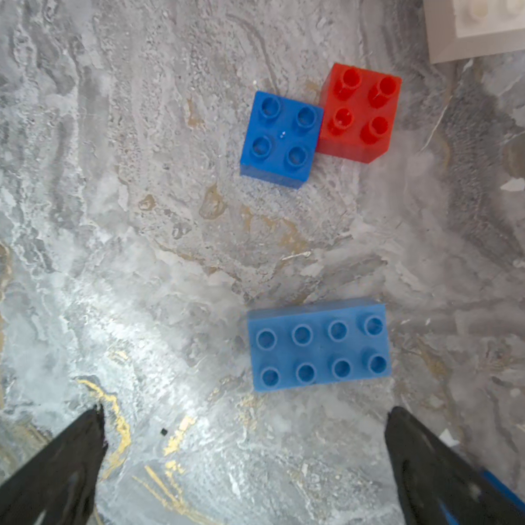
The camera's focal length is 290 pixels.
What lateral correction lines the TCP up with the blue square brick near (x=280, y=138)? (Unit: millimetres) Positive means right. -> 14
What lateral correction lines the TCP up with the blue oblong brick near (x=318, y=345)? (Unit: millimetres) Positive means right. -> 32
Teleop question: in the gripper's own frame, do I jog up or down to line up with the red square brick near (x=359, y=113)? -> up
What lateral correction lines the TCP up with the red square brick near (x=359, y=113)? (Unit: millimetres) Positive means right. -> 50
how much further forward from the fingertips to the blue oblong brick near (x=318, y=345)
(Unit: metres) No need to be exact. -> 0.04
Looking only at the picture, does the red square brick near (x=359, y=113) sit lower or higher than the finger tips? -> Higher.
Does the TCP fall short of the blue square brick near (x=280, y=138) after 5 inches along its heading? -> Nope.
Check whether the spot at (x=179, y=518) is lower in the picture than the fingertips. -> Yep.
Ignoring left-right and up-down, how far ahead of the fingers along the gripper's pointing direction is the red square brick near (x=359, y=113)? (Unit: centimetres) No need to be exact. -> 8
